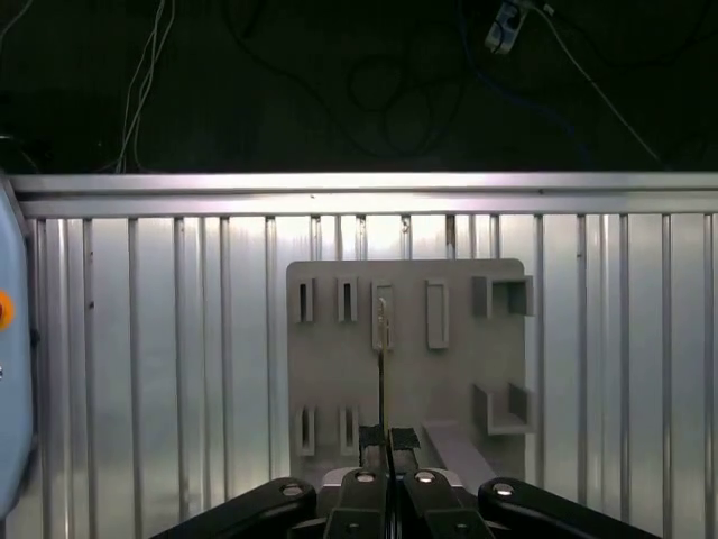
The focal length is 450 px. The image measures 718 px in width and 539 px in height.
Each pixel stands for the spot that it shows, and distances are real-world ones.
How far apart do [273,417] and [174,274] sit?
15.2cm

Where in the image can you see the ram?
(381, 364)

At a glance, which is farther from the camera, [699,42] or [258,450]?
[699,42]

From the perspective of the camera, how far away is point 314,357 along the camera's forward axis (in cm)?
38.5

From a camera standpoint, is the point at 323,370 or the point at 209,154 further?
the point at 209,154

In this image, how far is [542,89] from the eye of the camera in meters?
1.220

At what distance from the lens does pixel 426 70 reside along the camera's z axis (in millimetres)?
1206

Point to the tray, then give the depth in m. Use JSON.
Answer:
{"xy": [460, 372], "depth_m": 0.388}

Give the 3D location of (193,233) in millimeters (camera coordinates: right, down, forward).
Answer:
(-143, -38, 389)

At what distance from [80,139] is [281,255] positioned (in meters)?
1.106

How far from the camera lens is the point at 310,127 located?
1.194m

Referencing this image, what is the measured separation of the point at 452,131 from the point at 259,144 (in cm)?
52.3

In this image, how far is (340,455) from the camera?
1.253ft

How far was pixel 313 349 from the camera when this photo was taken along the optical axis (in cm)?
38.5

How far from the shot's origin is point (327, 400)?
385 millimetres

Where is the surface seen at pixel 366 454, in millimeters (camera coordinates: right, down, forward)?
(3, 57, 142)

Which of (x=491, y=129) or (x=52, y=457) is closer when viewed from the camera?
(x=52, y=457)

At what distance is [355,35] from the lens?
3.941 feet

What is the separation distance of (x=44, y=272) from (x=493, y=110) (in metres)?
1.142
